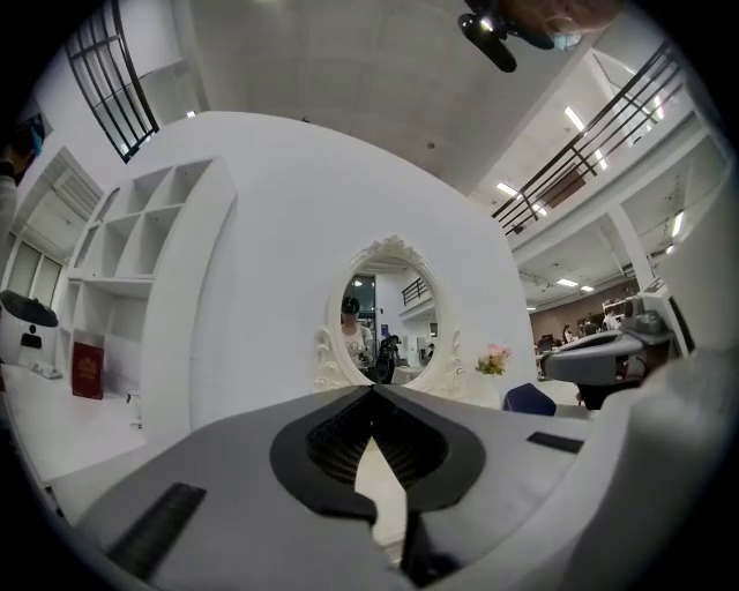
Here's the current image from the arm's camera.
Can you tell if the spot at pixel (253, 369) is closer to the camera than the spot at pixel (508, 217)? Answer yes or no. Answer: yes
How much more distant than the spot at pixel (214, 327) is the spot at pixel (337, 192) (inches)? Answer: 13.9
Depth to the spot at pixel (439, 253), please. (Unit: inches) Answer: 36.7
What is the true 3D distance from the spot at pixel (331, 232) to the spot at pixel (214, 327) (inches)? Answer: 26.4
